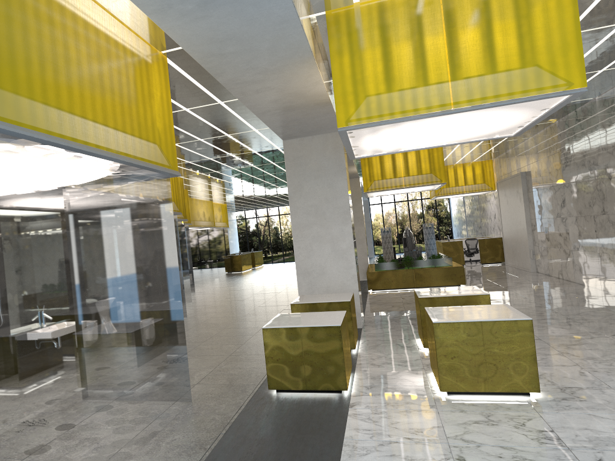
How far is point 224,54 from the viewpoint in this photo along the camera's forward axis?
743 cm

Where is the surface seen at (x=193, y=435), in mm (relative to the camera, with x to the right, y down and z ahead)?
(-1564, 2858, 6955)

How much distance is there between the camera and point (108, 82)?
251 inches

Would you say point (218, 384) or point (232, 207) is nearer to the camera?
point (218, 384)

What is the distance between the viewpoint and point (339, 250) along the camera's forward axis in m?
14.6

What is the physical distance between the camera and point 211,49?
716 cm

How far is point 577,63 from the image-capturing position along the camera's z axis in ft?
24.9

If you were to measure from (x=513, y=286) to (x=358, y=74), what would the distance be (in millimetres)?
15875

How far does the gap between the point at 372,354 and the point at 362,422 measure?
13.3 feet

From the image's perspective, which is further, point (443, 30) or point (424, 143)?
point (424, 143)

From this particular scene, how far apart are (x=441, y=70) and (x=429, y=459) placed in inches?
199

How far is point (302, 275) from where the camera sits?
1476 cm

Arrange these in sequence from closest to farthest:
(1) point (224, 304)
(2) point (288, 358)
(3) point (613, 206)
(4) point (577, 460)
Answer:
(4) point (577, 460) → (2) point (288, 358) → (3) point (613, 206) → (1) point (224, 304)

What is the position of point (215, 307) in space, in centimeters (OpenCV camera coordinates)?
(-376, 320, 2093)

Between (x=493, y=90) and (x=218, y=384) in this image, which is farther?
(x=218, y=384)

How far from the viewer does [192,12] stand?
5.93 meters

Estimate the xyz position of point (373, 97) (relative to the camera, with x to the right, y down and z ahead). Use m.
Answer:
(0.92, -1.92, 7.91)

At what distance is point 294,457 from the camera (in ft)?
20.6

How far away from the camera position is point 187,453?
6.35 metres

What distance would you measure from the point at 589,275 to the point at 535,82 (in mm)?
14234

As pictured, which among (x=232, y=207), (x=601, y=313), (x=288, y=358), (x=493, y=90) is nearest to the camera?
(x=493, y=90)

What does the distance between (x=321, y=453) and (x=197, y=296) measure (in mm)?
20566

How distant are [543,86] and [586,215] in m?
13.4
